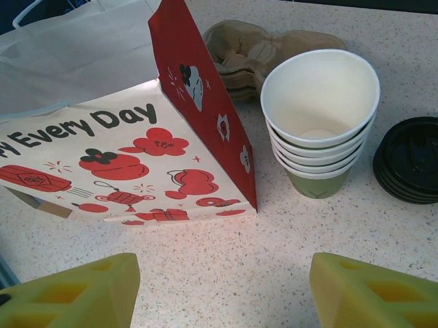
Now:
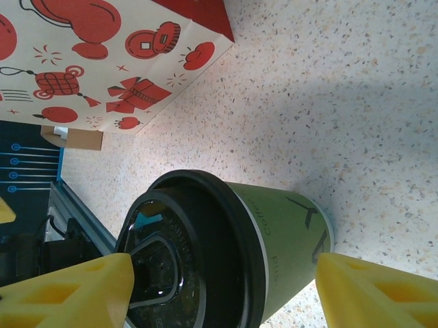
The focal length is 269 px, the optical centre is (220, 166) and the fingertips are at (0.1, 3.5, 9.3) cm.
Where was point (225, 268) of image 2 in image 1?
out of view
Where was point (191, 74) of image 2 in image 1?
[215, 216]
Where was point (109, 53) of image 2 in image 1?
[184, 199]
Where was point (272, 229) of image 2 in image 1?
out of view
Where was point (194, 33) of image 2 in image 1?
[242, 205]
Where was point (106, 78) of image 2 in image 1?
[161, 205]
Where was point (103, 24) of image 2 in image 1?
[201, 190]
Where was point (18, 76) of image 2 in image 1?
[103, 187]
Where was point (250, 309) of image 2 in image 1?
out of view
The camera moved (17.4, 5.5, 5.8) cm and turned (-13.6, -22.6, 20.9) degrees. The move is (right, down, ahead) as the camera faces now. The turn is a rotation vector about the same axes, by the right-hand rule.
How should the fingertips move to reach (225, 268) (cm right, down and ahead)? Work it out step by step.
Match in image 1: out of view, so can't triangulate
Estimated depth ~ 9.6 cm
Right of the camera = (x - centre x) * depth / focal length = (225 - 220) * 9.6 / 269 = 0.2 cm
Down from the camera = (y - centre y) * depth / focal length = (268 - 166) * 9.6 / 269 = 3.6 cm
Offset = (right, down, depth) - fingertips = (0.2, 3.6, 9.6) - (0.1, 3.5, 9.3) = (0.1, 0.1, 0.3) cm
If I closed now, would that point be between the fingertips? yes
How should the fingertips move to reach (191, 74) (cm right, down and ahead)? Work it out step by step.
Match in image 1: (215, 216)
Lens distortion: small
Without the rotation = (215, 216) rotated by (13.6, 22.6, -20.9) degrees = (331, 132)
Disparity in x = 331 - 191 = 140 px
Pixels from centre = 331 - 220 = 111 px
Depth = (focal length * move right - pixels from centre * move ahead) / disparity = (269 * 17.4 - 111 * 5.8) / 140 = (4680.6 - 643.8) / 140 = 4036.8 / 140 = 28.8 cm
Right of the camera ~ -3.0 cm
Down from the camera ~ -10.0 cm
Offset = (right, down, depth) - fingertips = (-3.0, -10.0, 28.8) - (0.1, 3.5, 9.3) = (-3.1, -13.5, 19.5) cm
If I closed now, would that point be between the fingertips? no
